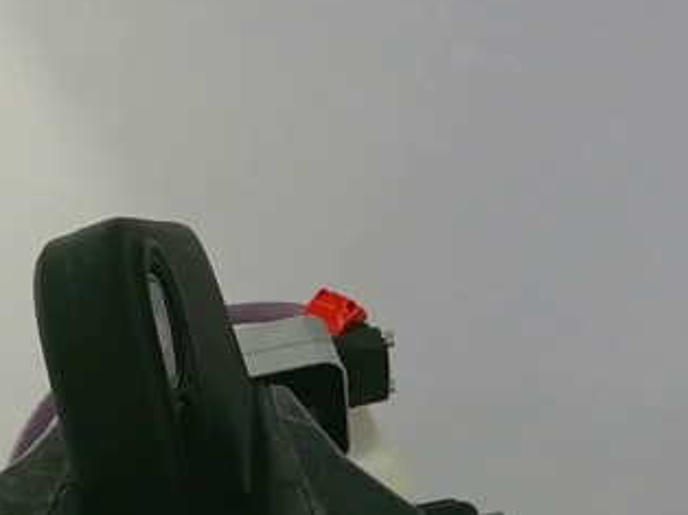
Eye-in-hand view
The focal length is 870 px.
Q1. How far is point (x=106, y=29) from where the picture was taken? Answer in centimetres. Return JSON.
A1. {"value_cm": 73.0}

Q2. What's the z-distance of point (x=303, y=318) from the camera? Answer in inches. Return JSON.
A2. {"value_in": 9.9}

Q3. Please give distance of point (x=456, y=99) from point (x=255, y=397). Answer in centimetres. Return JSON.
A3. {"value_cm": 63.0}

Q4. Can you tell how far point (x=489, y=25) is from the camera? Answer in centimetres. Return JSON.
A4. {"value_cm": 73.9}

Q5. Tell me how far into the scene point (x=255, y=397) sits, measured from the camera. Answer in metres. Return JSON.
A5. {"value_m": 0.135}

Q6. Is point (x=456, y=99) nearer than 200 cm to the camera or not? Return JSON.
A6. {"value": true}

